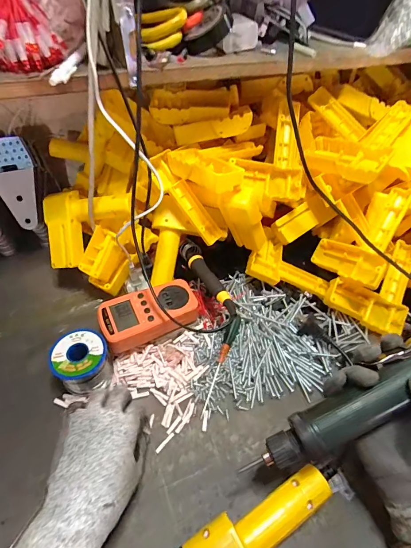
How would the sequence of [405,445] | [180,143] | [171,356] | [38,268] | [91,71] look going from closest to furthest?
[405,445]
[91,71]
[171,356]
[180,143]
[38,268]

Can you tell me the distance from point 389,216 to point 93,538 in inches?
19.61

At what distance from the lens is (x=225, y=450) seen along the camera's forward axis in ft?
1.256

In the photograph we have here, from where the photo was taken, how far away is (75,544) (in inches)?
9.79

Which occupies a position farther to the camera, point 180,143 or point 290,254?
point 290,254

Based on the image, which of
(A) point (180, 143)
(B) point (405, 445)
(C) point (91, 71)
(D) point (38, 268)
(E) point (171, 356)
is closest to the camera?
(B) point (405, 445)

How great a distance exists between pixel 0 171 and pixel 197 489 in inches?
20.22

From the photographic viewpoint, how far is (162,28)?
384 millimetres

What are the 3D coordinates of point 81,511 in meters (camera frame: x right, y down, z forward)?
(-0.101, 0.194, 0.264)

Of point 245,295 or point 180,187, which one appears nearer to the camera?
point 180,187

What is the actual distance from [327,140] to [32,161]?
45.3cm

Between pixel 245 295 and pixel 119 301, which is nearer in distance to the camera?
pixel 119 301

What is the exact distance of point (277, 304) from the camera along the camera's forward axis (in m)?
0.503

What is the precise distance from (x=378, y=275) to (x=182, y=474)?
1.142ft

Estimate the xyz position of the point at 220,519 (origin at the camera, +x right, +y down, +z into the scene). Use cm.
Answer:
(1.4, 22.8, 30.2)

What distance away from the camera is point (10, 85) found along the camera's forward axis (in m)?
0.324

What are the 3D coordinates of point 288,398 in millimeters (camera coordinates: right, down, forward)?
(108, 163, 424)

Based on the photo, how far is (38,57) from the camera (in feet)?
1.096

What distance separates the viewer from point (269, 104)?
48.9 cm

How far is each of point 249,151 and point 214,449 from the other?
1.374ft

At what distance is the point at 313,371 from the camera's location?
44.6 cm

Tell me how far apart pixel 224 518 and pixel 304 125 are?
1.696ft

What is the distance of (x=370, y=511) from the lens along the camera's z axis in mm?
343
